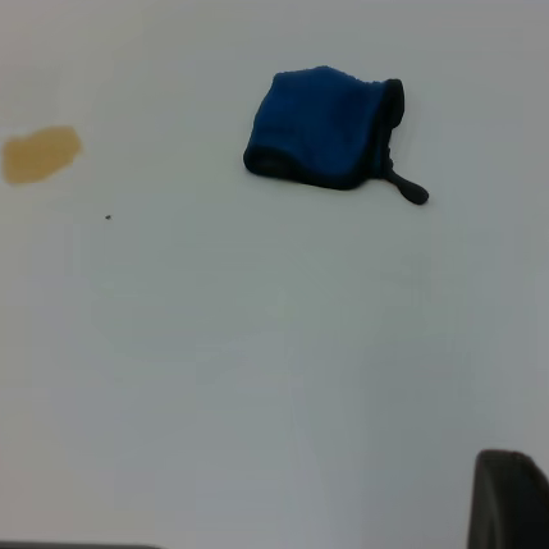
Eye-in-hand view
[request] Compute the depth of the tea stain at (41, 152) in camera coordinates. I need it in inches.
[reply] 25.4 in.
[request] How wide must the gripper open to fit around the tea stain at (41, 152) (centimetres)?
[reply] 6.7 cm.
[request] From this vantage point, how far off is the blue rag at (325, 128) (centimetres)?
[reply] 62.4 cm.
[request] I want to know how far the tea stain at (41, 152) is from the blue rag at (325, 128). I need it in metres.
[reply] 0.234 m.
